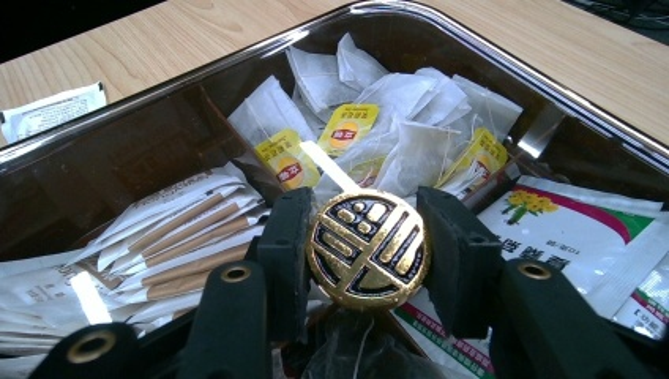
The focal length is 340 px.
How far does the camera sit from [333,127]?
0.175 meters

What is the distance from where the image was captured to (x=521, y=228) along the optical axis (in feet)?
0.477

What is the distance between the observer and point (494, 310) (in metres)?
0.073

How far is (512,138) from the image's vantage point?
0.175 meters

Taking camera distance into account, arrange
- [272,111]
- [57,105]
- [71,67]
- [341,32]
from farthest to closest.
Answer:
[71,67], [57,105], [341,32], [272,111]

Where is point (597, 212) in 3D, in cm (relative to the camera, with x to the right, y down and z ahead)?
(10.9, 1.0, 14.2)

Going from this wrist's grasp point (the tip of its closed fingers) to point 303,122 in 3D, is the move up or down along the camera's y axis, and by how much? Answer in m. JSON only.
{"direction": "up", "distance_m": 0.041}

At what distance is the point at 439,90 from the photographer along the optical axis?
170mm

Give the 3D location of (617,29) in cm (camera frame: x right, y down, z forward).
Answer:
(24.1, -13.6, 28.9)

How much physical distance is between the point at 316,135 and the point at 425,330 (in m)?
0.106

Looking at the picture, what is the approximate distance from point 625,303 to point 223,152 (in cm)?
18.2

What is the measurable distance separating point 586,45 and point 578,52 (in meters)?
0.015

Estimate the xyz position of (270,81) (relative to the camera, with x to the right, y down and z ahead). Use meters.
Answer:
(-0.034, -0.057, 0.182)

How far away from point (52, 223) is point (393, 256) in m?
0.170

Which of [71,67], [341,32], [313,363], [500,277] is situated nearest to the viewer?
[500,277]

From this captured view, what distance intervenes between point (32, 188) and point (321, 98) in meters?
0.137

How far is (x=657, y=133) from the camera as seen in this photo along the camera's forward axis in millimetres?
225

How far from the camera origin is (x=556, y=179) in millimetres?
168

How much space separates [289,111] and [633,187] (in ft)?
0.522

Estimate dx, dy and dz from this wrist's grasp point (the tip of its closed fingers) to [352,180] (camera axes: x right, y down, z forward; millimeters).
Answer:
(-1, -10, 35)

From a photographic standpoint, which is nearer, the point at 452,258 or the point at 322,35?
the point at 452,258

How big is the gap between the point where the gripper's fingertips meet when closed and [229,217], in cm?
6.5

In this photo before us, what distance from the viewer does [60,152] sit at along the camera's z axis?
14.7 centimetres

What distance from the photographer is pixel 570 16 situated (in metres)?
0.300

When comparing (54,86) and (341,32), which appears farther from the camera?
(54,86)

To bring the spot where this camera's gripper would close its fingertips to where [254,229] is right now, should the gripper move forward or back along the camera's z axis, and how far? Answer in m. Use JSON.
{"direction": "forward", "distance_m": 0.029}

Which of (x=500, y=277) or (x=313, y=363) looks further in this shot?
(x=313, y=363)
